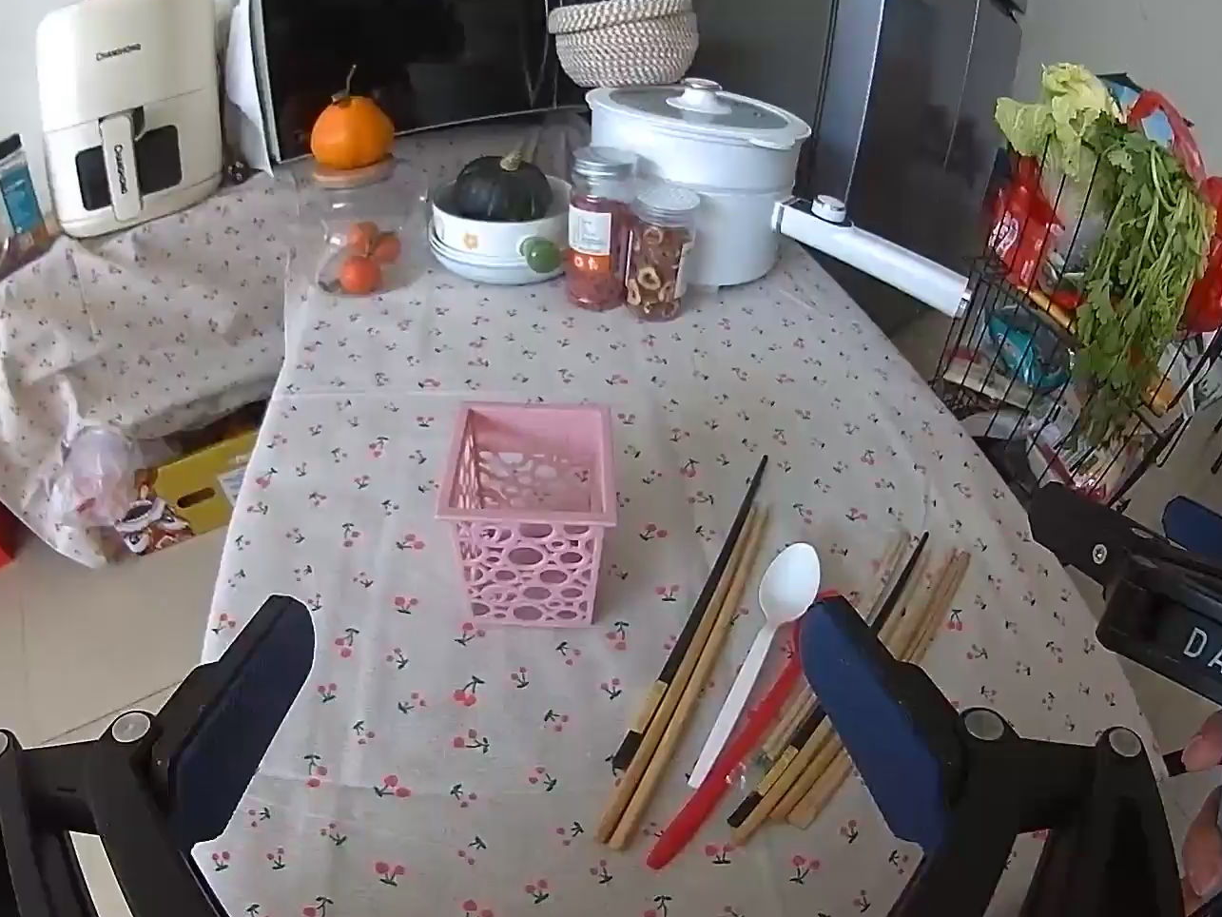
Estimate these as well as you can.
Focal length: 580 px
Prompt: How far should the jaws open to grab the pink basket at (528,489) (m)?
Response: 0.076m

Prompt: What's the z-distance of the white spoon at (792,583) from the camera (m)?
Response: 0.317m

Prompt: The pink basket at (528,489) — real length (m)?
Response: 0.117m

